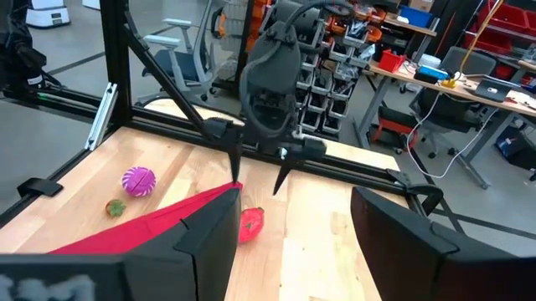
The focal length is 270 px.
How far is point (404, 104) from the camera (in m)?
3.402
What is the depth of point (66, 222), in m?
0.420
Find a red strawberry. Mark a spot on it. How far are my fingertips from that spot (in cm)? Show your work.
Where the fingertips would meet: at (295, 197), depth ≈ 10.9 cm
Red strawberry: at (252, 216), depth ≈ 45.6 cm
Forward = object depth - fingertip depth = 45.6 - 10.9 = 34.7 cm
Right of the fingertips ≈ -3.8 cm
Down from the fingertips ≈ 9.1 cm
Distance = √(forward² + right² + down²) = √(34.7² + (-3.8)² + 9.1²) = 36.1 cm
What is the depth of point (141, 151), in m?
0.592
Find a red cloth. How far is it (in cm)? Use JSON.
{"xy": [118, 239], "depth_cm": 41.5}
